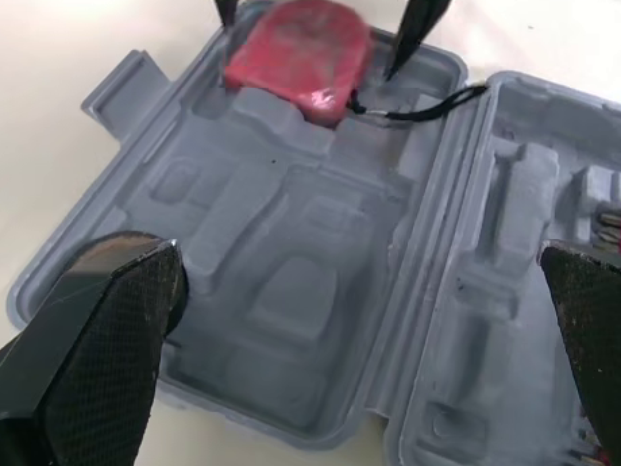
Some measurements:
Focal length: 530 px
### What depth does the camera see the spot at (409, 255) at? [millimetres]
I'd estimate 192 mm.

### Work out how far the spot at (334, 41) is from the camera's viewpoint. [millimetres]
Close to 239 mm.

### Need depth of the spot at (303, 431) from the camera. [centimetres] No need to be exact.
The spot at (303, 431) sits about 16 cm away.

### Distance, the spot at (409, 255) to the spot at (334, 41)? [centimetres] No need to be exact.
I get 11 cm.

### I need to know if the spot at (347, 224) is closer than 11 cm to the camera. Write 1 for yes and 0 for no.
0

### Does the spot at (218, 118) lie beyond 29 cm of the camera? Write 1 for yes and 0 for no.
0

